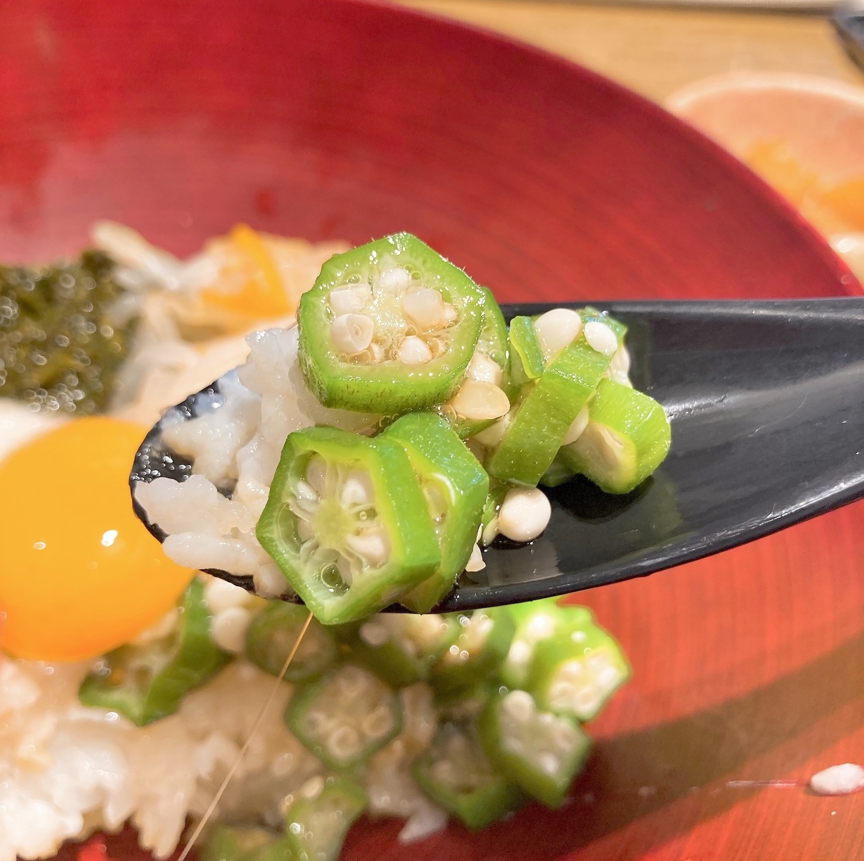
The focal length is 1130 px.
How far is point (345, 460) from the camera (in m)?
0.098
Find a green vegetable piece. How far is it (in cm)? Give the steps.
Position in the image: (348, 524)
Edge pixels: (314, 429), (379, 609)
Size in pixels = √((379 - 314)² + (609 - 429)²) = 191 px
Physical size ≈ 1.7 cm
Depth = focal length · physical size / size in pixels = 1130 · 1.7 / 191 = 10.1 cm
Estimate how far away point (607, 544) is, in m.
0.112
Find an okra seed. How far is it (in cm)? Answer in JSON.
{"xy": [480, 401], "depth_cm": 10.4}
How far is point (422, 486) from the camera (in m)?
0.099
